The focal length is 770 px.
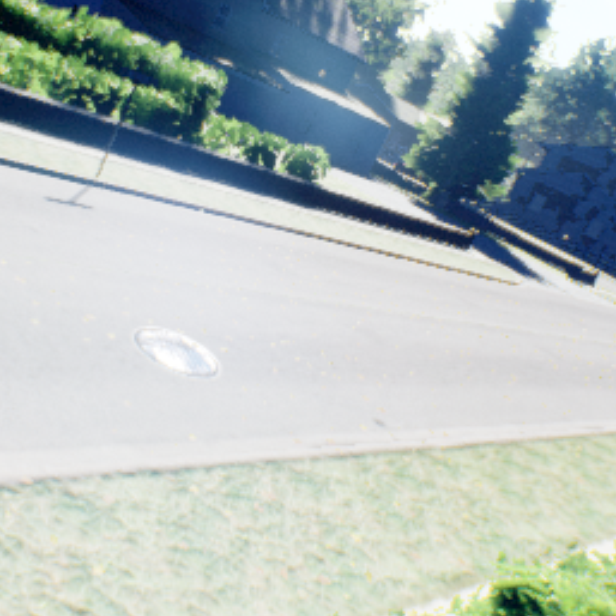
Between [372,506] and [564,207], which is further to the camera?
[564,207]

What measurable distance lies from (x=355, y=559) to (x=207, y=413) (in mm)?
2331

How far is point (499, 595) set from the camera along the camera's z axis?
4441 millimetres

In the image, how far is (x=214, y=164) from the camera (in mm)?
21949

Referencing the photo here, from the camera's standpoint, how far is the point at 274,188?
24095 mm

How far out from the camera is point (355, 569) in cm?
711

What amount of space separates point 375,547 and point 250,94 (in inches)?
1568

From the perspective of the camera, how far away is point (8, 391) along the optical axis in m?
7.20

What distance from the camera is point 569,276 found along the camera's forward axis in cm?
4287

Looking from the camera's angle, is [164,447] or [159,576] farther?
[164,447]

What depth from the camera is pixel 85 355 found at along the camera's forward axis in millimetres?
8537

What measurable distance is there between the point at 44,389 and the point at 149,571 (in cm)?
247

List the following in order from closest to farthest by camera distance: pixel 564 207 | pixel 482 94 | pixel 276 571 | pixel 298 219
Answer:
pixel 276 571 < pixel 298 219 < pixel 482 94 < pixel 564 207

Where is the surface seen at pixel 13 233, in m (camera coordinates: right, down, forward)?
(-4.27, -1.10, 10.87)

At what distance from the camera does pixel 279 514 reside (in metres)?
7.32

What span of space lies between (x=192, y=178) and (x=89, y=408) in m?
13.8

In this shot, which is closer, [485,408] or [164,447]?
[164,447]

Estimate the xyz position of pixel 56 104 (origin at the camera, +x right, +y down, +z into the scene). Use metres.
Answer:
(-6.09, -4.93, 17.70)

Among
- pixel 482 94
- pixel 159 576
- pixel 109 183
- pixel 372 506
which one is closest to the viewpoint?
pixel 159 576

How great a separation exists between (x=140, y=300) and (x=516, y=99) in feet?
140

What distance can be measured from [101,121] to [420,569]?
573 inches

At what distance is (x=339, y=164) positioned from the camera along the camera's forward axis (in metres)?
48.5

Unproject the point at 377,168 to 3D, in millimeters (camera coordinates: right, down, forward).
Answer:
(4984, -10166, 54581)
